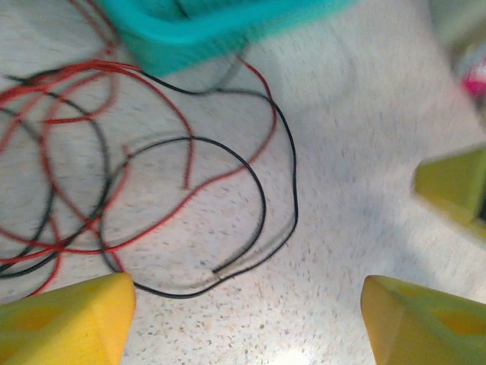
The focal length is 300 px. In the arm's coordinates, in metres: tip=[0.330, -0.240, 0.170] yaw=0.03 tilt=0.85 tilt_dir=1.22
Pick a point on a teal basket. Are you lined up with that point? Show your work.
Teal basket: pixel (169, 36)
Going straight down, the gripper lands at: (169, 280)
Offset right in the picture ≈ -0.027 m
Offset up in the picture ≈ 0.132 m
Picture right, in the arm's axes = (cos(yaw), sin(yaw)) = (cos(0.03), sin(0.03)) = (1.000, 0.030)
Picture up, in the arm's axes = (-sin(yaw), cos(yaw)) = (-0.030, 1.000)
Move = offset right * picture right + offset up * picture up = -0.027 * (1.000, 0.030) + 0.132 * (-0.030, 1.000) = (-0.031, 0.131) m
Target = tip + move = (0.330, -0.240) + (-0.031, 0.131) = (0.299, -0.109) m
Length of the move = sqrt((-0.031)^2 + 0.131^2) = 0.135 m
Lined up (within 0.02 m)? 0.135 >= 0.02, so no
